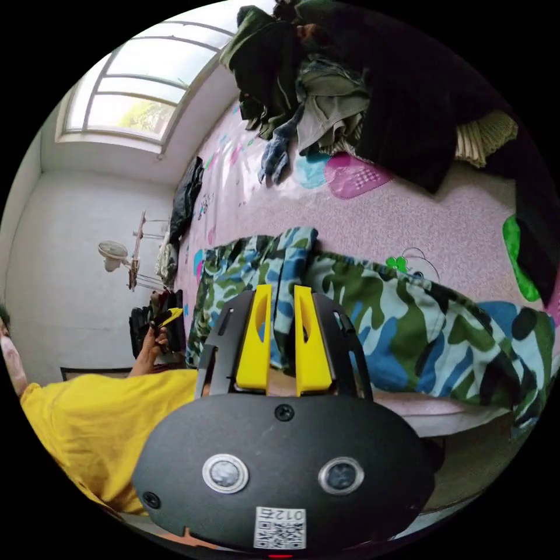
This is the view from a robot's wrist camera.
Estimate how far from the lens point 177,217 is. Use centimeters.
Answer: Roughly 100.3 centimeters.
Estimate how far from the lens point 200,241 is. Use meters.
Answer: The camera is 0.785 meters from point 200,241.
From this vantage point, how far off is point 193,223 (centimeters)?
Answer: Roughly 93.4 centimeters.
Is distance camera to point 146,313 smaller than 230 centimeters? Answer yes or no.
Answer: yes
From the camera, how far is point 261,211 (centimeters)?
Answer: Approximately 43.2 centimeters.
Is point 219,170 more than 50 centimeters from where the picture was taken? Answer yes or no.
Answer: yes
